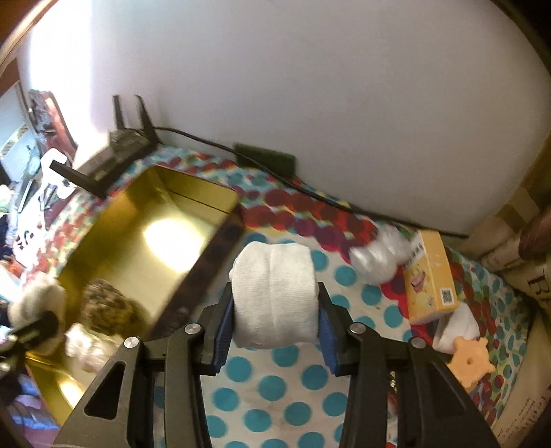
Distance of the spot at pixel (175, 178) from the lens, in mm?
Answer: 234 millimetres
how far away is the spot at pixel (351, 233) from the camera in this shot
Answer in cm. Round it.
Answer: 24 centimetres
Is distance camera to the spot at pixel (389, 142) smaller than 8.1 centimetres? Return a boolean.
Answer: False
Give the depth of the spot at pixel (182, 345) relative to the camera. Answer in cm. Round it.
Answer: 6 centimetres
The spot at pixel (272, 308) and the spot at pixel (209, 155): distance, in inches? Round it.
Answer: 12 inches
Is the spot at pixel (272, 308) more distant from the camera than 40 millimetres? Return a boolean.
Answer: True
